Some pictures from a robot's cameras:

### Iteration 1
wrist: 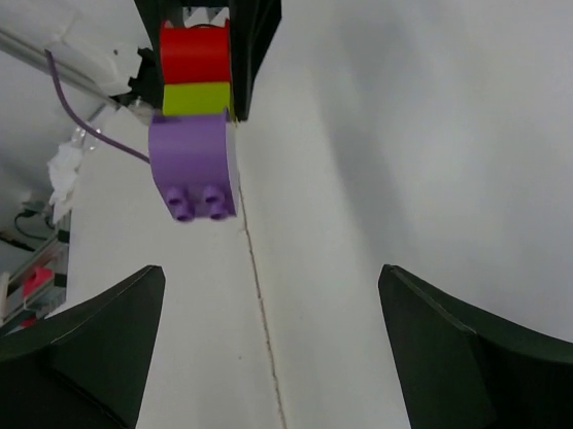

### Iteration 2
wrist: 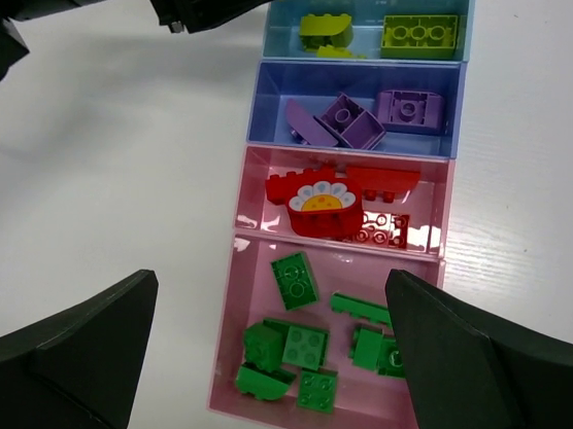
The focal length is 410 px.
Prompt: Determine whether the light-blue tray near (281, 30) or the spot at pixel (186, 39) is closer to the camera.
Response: That would be the light-blue tray near (281, 30).

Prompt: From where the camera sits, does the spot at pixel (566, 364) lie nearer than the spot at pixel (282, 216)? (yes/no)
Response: yes

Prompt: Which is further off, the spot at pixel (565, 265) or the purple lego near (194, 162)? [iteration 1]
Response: It's the spot at pixel (565, 265).

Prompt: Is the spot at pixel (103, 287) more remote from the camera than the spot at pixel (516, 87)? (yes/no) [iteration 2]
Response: yes

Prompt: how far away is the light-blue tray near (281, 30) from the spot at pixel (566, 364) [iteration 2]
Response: Roughly 15.0 inches.

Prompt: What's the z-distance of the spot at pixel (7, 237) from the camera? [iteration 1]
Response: Close to 57.3 inches.

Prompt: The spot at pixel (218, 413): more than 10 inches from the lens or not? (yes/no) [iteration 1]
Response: yes

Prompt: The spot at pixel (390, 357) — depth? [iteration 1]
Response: Roughly 15.0 inches from the viewpoint.

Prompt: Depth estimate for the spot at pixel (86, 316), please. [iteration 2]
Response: That's 3.7 inches.

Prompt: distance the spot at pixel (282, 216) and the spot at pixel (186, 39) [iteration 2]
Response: Close to 9.2 inches.

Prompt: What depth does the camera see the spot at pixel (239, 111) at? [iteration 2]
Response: I'd estimate 16.8 inches.

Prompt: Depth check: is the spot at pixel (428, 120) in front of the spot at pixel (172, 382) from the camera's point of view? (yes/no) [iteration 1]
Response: yes

